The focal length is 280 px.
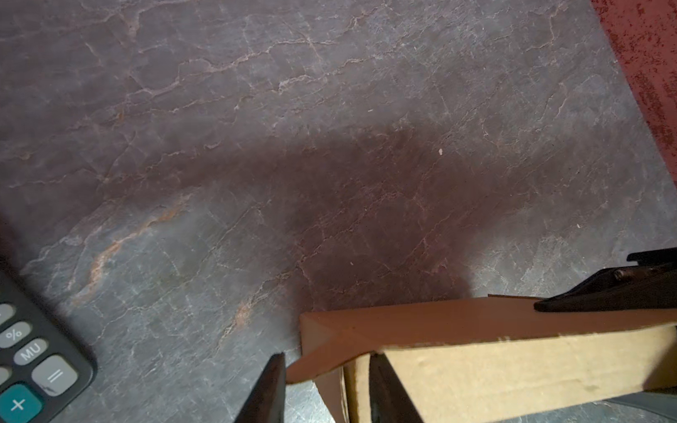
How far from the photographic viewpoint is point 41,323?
0.177 m

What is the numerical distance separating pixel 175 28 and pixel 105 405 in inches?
11.76

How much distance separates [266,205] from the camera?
10.19 inches

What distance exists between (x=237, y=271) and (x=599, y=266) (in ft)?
1.562

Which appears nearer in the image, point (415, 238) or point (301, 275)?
point (301, 275)

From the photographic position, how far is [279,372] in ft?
0.272

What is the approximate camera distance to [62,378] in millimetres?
178

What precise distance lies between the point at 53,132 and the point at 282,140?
0.181 meters

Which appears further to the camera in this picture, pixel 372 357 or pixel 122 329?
pixel 122 329

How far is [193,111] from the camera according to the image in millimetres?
251

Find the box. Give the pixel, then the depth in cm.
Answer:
[493, 369], 13.2 cm

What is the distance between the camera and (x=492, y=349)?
5.24 inches

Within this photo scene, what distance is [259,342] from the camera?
23.7 cm

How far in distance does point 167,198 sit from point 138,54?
12.7 centimetres

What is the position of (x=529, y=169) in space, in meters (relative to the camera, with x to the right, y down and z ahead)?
(0.258, -0.053, 0.389)

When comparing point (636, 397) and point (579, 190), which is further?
point (579, 190)

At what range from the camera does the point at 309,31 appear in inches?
12.10

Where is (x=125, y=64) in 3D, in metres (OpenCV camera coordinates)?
(-0.188, -0.121, 0.237)
